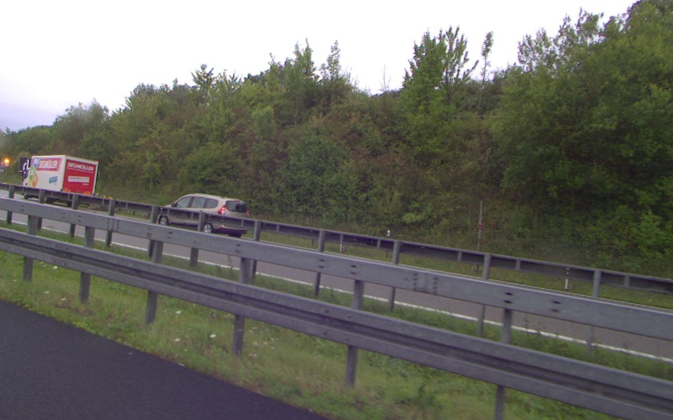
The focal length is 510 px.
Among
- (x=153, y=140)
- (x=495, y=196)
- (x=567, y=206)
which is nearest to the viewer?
(x=567, y=206)

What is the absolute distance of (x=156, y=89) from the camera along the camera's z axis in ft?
192

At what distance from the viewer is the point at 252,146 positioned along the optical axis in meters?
36.2

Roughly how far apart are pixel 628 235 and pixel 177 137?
33.9 m

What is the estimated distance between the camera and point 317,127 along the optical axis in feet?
106

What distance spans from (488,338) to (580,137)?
19.5 metres

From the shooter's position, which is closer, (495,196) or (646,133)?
(646,133)

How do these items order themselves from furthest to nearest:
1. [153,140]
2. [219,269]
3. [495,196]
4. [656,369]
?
[153,140] > [495,196] > [219,269] > [656,369]

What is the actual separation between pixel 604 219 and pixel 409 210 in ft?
30.5

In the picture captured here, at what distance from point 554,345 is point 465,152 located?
25.7 meters

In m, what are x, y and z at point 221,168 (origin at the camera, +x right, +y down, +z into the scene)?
(-8.46, -2.94, 36.44)

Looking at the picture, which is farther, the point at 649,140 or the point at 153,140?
the point at 153,140

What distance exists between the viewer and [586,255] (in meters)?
23.2

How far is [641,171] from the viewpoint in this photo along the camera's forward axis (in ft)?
86.5

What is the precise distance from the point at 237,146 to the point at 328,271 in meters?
33.7

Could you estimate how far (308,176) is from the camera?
3152 cm

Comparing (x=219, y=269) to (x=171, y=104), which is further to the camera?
(x=171, y=104)

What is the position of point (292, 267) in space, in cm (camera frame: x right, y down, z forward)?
(-45, 55, 500)

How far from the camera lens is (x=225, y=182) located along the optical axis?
116 feet

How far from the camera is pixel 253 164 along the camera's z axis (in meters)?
34.6

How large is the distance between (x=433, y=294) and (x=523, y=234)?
73.8 feet

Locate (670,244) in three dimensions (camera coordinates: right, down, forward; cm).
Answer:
(1368, 138, 2250)

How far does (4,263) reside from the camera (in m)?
8.99
